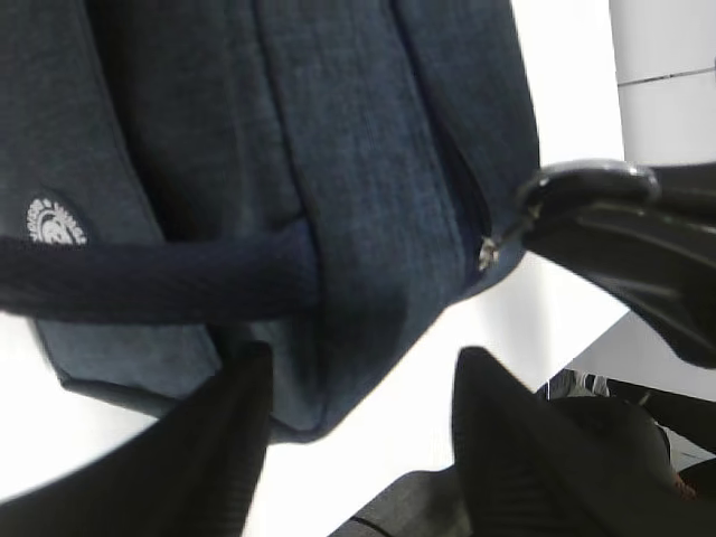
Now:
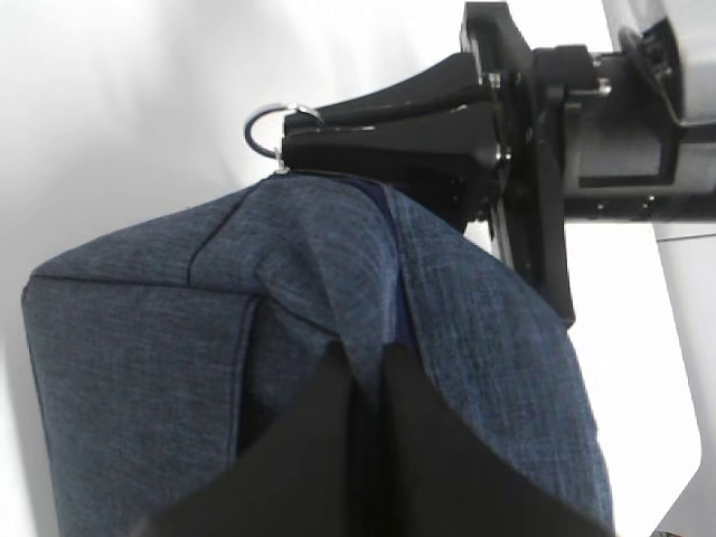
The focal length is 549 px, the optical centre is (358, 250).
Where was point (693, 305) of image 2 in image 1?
[646, 151]
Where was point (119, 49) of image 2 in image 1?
out of view
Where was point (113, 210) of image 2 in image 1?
out of view
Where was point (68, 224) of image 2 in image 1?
out of view
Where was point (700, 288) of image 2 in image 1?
[657, 132]
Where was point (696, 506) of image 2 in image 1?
[625, 349]
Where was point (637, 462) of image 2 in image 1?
[569, 285]
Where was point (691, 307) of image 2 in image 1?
[645, 152]
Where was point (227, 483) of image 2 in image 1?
on the gripper
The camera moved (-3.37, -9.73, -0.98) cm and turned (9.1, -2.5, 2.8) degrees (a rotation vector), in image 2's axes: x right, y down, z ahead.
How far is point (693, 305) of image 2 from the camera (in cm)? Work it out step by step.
Match in image 1: (646, 151)
Lens distortion: small
With the camera's turn undone = (646, 151) rotated by (-9.1, 2.5, -2.8) degrees = (669, 223)
Disparity in y = 223 - 305 = -82 px
Pixels from centre = 223 - 250 = -27 px
Depth = (focal length * move down - pixels from centre * move ahead) / disparity = (549 * (-9.73) - (-27) * (-0.98)) / (-82) = (-5341.77 - 26.46) / (-82) = -5368.23 / (-82) = 65.5 cm
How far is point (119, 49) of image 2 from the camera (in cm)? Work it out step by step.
Match in image 1: out of view, so can't triangulate
Depth by eye ~ 32.1 cm
